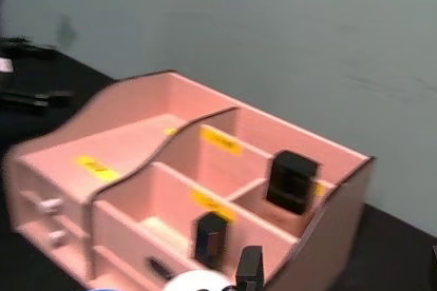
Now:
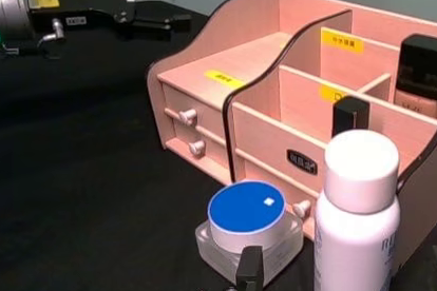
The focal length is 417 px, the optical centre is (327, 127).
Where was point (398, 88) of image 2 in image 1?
[266, 197]
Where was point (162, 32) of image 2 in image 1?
[33, 107]
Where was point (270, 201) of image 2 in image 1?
out of view
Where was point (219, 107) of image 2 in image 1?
[83, 201]
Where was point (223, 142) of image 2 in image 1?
[83, 236]
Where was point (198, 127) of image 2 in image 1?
[59, 216]
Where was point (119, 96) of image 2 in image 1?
out of view
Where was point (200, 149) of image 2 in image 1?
[57, 238]
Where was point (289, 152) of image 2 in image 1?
[149, 259]
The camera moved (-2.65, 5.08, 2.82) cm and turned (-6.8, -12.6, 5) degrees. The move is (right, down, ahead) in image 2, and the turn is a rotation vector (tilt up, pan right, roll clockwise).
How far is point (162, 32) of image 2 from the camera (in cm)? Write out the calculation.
Same point in image 1: (33, 107)
Lens distortion: too large to triangulate
Estimated depth ≈ 43.7 cm
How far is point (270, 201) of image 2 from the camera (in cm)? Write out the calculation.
Same point in image 1: out of view, so can't triangulate
Estimated depth ≈ 29.2 cm
